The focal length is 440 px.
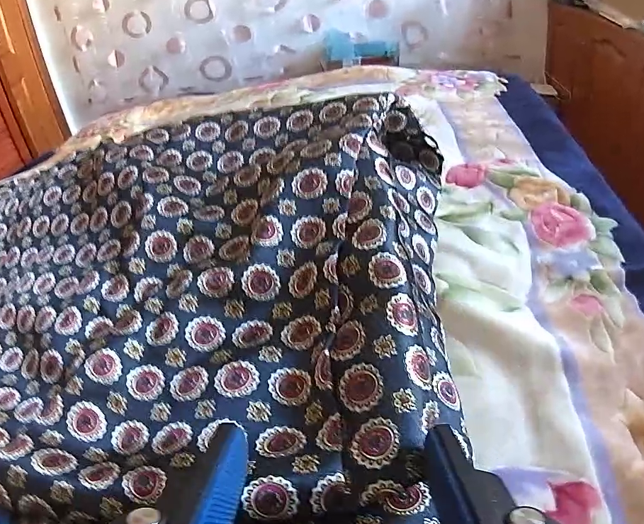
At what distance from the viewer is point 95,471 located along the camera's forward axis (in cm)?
12.4

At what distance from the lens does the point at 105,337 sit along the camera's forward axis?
17.1 centimetres

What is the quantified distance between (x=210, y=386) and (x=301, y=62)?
6.456ft

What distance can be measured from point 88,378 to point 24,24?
2360 millimetres

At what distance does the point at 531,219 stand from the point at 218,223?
1.864 ft

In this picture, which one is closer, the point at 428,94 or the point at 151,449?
the point at 151,449

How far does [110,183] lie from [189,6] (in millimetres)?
1896

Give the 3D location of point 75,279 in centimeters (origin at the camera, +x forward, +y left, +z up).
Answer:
(20.0, 12.6, -0.5)

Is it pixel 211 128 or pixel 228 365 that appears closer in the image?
pixel 228 365

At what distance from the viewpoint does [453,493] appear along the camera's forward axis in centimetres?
8.1

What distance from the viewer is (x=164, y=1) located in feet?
5.454

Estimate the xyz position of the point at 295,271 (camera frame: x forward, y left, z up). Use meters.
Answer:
(0.172, 0.010, -0.004)

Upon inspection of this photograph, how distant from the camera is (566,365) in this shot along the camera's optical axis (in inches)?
16.09

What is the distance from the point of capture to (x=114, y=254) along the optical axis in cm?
20.4

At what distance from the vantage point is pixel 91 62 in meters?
1.834

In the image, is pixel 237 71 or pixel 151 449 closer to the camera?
pixel 151 449

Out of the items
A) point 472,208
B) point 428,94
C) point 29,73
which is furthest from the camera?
point 29,73

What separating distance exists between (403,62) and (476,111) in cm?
95.8

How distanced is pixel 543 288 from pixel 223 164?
444 mm

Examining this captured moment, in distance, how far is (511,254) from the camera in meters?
0.566

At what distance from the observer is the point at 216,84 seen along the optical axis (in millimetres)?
1935

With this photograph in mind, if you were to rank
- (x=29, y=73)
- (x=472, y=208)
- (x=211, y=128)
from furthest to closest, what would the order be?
(x=29, y=73)
(x=472, y=208)
(x=211, y=128)

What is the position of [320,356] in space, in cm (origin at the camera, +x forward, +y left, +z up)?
(14.6, 0.1, -3.2)
